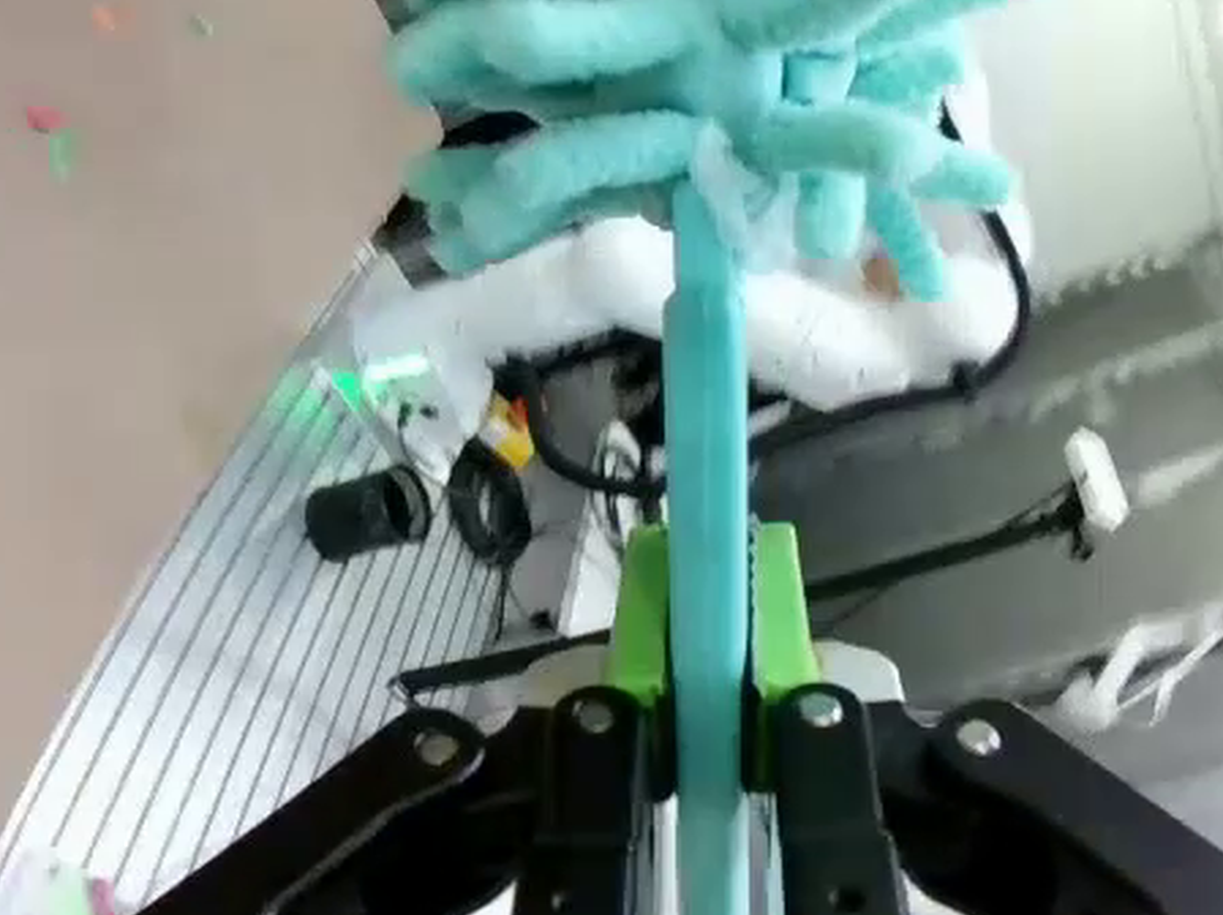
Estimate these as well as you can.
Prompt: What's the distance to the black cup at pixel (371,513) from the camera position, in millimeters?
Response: 923mm

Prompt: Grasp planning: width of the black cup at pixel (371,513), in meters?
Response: 0.066m

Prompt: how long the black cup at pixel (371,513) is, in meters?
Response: 0.124m

